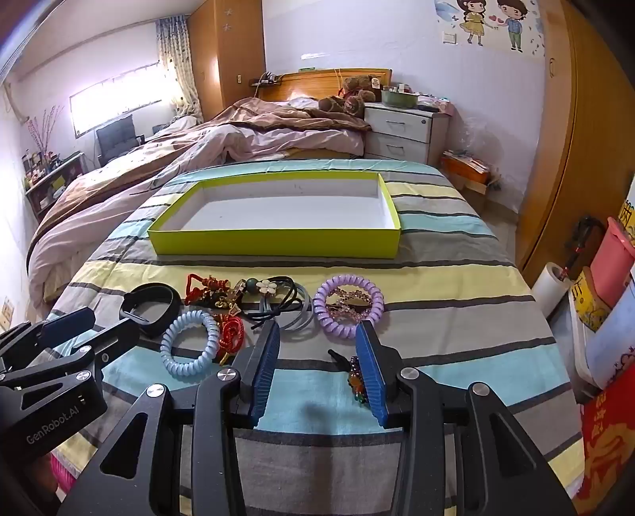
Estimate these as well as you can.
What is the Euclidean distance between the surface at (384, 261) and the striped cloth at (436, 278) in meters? 0.053
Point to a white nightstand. (401, 130)
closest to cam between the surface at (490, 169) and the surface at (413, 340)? surface at (413, 340)
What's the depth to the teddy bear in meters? 1.124
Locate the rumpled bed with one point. (198, 146)
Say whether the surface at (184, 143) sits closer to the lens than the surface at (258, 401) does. Nope.
